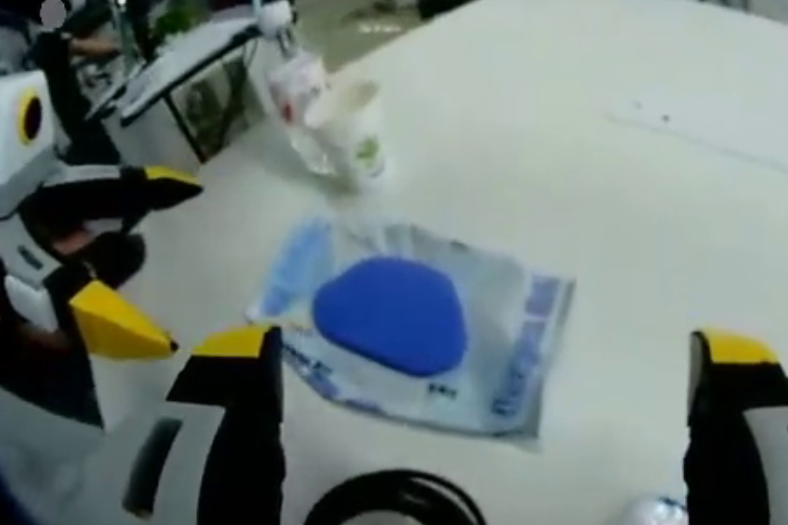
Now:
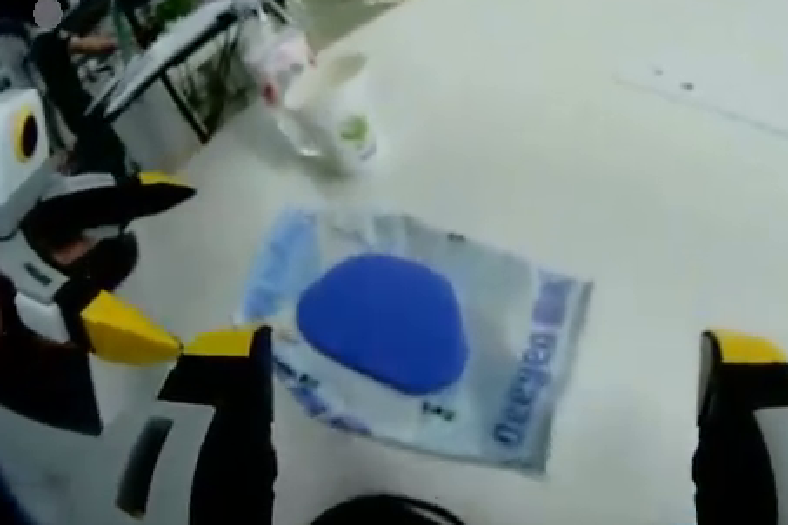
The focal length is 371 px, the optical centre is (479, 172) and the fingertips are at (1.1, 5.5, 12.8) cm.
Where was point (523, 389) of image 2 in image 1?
[517, 368]
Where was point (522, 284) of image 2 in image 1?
[516, 282]
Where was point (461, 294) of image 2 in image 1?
[462, 291]
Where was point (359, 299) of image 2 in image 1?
[370, 297]
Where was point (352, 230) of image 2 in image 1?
[364, 236]
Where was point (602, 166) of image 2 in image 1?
[590, 186]
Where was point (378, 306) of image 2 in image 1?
[388, 301]
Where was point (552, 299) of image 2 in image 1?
[541, 295]
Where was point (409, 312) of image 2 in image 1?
[416, 306]
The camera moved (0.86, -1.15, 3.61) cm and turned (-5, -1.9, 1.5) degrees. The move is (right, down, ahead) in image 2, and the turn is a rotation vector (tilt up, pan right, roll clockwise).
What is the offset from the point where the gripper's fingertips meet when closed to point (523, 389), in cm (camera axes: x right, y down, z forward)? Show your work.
Match in image 1: (517, 368)
Lens distortion: too large to triangulate
Depth ≈ 14.4 cm
Right of the camera ≈ 2.0 cm
Down from the camera ≈ 9.7 cm
Offset = (right, down, depth) - fingertips = (2.0, 9.7, 14.4) - (1.1, 5.5, 12.8) = (0.9, 4.2, 1.6) cm
If I closed now, would that point be between the fingertips? no
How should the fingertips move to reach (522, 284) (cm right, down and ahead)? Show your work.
Match in image 1: (516, 282)
Lens distortion: small
Without the rotation = (516, 282) rotated by (5, 1.9, -1.5) degrees = (530, 247)
Parallax in y = 247 - 284 = -37 px
Pixels from centre = 247 - 172 = 75 px
Depth = (focal length * move down - pixels from centre * move ahead) / parallax = (371 * (-1.15) - 75 * 3.61) / (-37) = (-426.65 - 270.75) / (-37) = -697.4 / (-37) = 18.8 cm
Right of the camera ≈ 2.3 cm
Down from the camera ≈ 5.9 cm
Offset = (right, down, depth) - fingertips = (2.3, 5.9, 18.8) - (1.1, 5.5, 12.8) = (1.2, 0.4, 6.0) cm
If I closed now, would that point be between the fingertips? no
